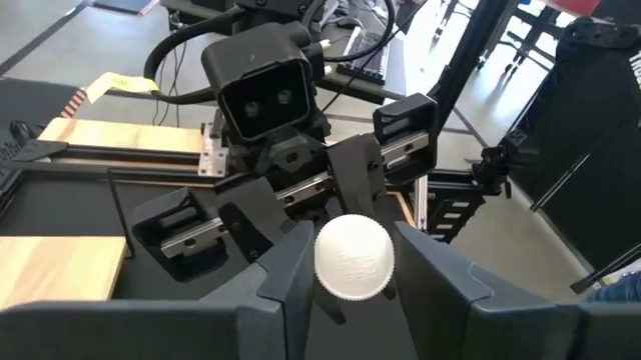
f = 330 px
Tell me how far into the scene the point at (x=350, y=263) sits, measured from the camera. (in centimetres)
About 9.5 cm from the camera.
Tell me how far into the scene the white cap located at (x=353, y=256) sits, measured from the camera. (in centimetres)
About 9.5 cm from the camera.
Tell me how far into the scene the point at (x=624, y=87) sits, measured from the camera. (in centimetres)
About 175.7 cm from the camera.
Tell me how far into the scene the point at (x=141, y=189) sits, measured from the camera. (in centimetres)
About 59.1 cm from the camera.
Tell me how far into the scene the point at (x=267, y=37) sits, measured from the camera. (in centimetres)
About 15.6 cm from the camera.
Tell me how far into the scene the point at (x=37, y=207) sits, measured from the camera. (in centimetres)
About 51.4 cm from the camera.
